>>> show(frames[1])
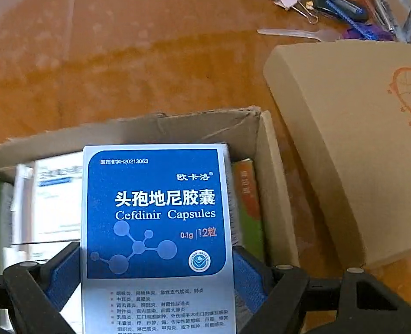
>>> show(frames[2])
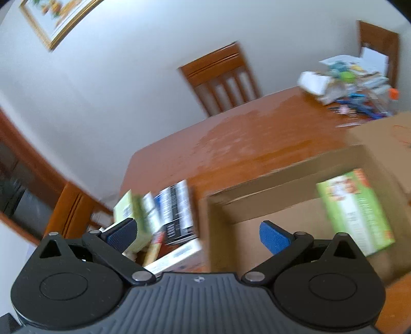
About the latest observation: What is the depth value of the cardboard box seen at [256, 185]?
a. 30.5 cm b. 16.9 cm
a.
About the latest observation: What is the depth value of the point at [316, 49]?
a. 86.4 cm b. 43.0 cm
a.
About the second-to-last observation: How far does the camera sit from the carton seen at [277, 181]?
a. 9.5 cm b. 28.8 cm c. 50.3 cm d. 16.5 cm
d.
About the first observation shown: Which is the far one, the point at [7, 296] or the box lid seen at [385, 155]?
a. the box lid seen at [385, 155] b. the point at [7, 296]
a.
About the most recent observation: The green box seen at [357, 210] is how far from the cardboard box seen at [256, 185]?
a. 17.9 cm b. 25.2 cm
a.
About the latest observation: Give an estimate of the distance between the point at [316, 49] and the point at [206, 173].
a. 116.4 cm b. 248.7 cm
a.
